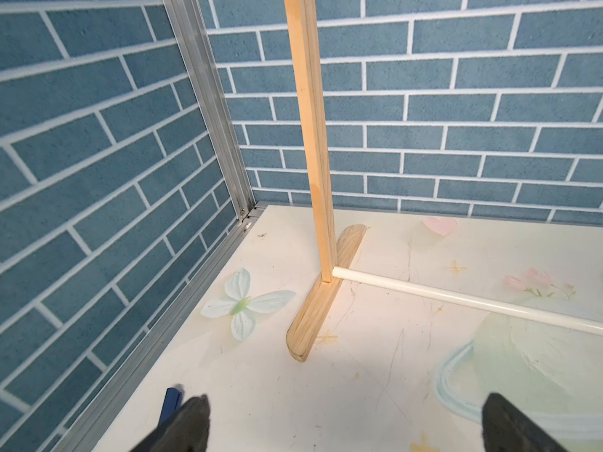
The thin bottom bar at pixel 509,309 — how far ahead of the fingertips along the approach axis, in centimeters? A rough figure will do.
Still 19 cm.
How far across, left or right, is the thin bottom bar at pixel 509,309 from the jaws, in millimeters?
Something like 192 mm right.
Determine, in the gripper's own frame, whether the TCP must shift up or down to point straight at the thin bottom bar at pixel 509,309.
You'd move down.
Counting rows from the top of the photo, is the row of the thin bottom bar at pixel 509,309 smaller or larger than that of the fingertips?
The row number is smaller for the thin bottom bar at pixel 509,309.
